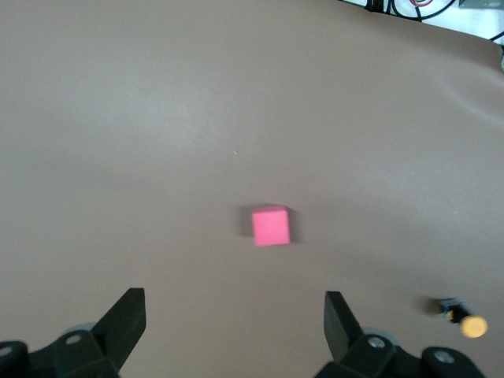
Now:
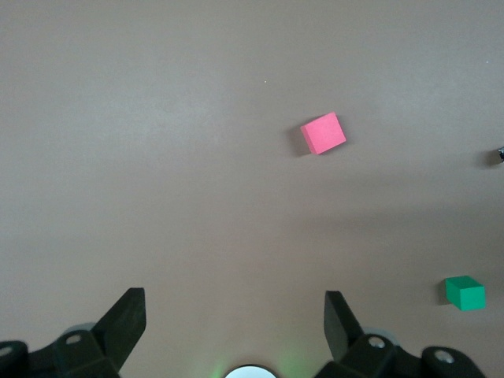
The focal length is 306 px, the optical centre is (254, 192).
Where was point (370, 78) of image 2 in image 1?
[337, 186]
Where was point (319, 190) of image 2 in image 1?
[252, 275]
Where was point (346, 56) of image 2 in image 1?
[321, 156]
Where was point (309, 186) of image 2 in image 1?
[243, 267]
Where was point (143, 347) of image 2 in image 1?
hidden
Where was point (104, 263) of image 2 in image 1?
[18, 268]
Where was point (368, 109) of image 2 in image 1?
[326, 214]
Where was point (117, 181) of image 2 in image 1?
[60, 194]
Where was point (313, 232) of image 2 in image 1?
[233, 314]
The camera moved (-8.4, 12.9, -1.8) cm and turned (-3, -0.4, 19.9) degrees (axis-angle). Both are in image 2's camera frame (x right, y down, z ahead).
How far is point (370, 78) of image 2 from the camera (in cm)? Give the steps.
Match in image 1: (337, 186)
Lens distortion: small
Corrected for the turn = (337, 186) rotated by (3, 0.4, -19.9) degrees = (330, 142)
Disparity in y = 142 - 78 = 64 px
Pixels from centre = 142 - 192 = -50 px
Depth = (focal length * move down - pixels from centre * move ahead) / disparity = (306 * 12.9 - (-50) * (-1.8)) / 64 = (3947.4 - 90) / 64 = 3857.4 / 64 = 60.3 cm
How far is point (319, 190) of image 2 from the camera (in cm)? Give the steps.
Match in image 1: (252, 275)
Lens distortion: small
Corrected for the turn = (252, 275) rotated by (3, 0.4, -19.9) degrees = (279, 254)
Disparity in y = 254 - 190 = 64 px
Pixels from centre = 254 - 192 = 62 px
Depth = (focal length * move down - pixels from centre * move ahead) / disparity = (306 * 12.9 - 62 * (-1.8)) / 64 = (3947.4 - (-111.6)) / 64 = 4059 / 64 = 63.4 cm
